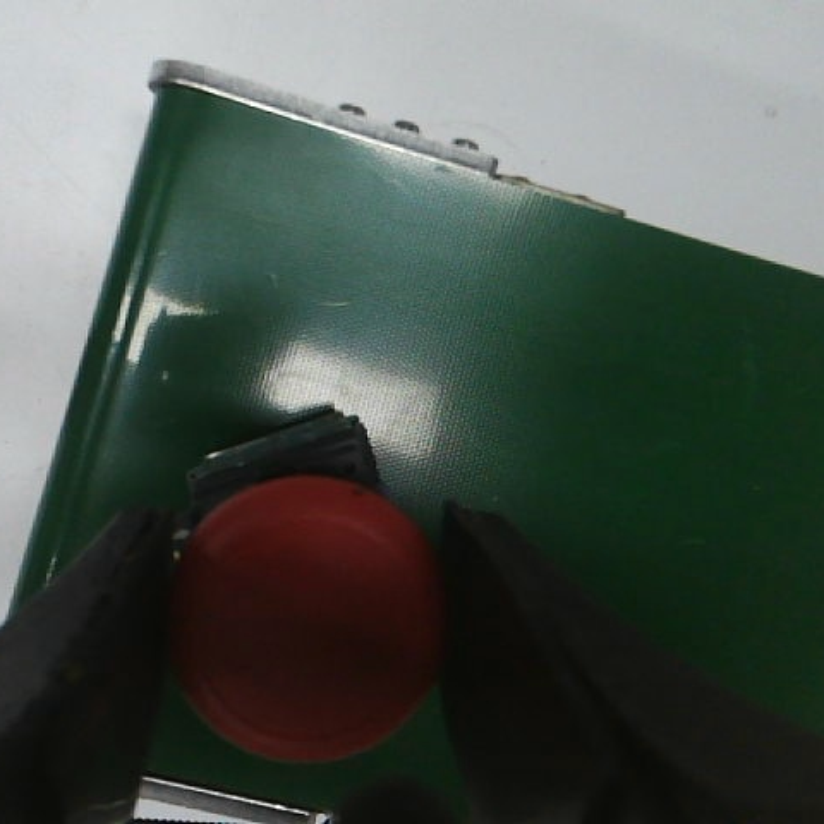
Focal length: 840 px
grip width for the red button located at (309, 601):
1.4 inches
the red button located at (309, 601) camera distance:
4.4 inches
